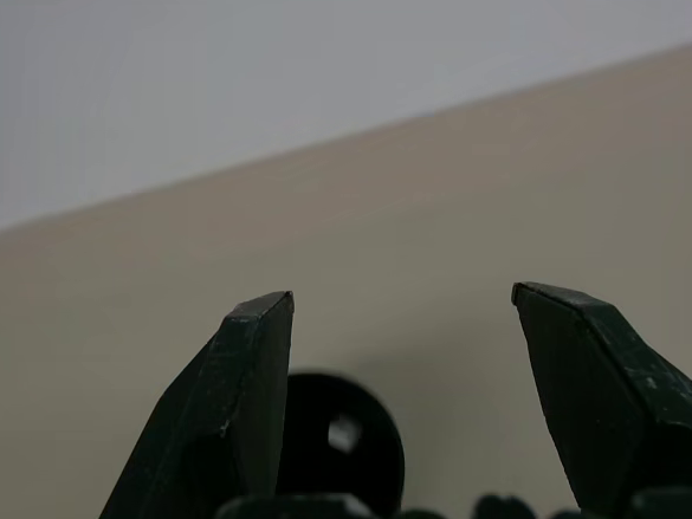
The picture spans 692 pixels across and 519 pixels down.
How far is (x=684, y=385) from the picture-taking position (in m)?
0.062

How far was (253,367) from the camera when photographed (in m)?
0.069

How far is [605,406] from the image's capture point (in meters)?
0.067

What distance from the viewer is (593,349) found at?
70 millimetres

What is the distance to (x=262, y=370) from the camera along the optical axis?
2.85 inches

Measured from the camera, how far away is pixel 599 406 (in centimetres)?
6.9

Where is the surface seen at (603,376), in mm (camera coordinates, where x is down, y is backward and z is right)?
(17, -67, 38)

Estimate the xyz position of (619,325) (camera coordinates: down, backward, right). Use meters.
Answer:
(0.010, -0.072, 0.043)

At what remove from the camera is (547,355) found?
8.8 cm

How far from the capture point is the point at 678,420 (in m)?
0.059

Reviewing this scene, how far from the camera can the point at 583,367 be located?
2.86 inches
